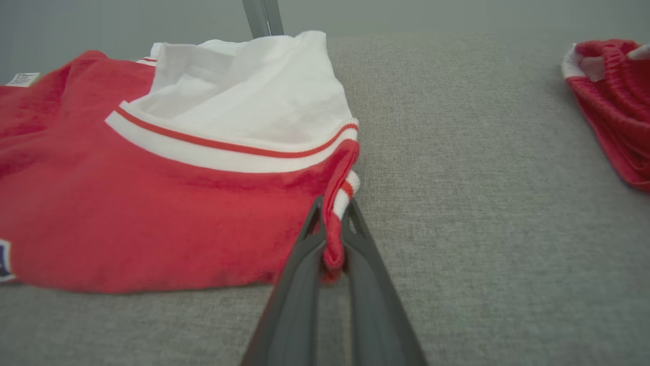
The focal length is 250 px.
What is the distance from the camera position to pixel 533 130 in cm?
14.2

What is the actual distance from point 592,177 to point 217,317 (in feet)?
0.600

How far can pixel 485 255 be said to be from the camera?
9.9 cm

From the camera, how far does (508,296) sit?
0.090 m

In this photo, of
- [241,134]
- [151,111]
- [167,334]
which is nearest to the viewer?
[167,334]

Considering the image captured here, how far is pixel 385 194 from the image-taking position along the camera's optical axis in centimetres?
12.1

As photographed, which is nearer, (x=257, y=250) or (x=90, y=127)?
(x=257, y=250)

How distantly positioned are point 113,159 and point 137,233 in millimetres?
51

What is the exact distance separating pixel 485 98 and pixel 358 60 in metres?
0.108

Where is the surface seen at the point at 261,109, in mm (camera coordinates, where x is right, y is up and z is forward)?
(-34, 39, 133)

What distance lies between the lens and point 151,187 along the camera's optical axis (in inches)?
4.65

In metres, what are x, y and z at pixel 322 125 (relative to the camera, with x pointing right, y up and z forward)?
(-0.002, 0.029, 0.128)

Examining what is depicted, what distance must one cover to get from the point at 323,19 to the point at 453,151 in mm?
531

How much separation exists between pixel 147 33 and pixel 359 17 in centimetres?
49.1

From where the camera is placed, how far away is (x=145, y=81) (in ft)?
0.618

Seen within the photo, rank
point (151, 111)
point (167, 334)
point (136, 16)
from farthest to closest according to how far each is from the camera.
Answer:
1. point (136, 16)
2. point (151, 111)
3. point (167, 334)

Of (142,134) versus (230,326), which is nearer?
(230,326)

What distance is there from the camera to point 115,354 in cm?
8.8

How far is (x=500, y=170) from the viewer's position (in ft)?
0.411

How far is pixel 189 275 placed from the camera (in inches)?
3.86

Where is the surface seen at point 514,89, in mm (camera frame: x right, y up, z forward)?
(131, 65, 171)

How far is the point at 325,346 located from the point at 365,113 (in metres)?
0.130

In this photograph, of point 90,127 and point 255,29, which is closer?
point 90,127
